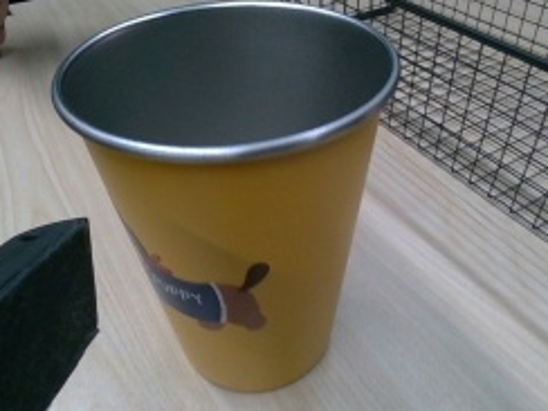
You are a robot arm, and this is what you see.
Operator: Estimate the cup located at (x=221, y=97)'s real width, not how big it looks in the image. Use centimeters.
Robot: 6.9 centimeters.
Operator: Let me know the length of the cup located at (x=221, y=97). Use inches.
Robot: 3.9 inches.
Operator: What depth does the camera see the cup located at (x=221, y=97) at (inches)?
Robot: 6.6 inches.
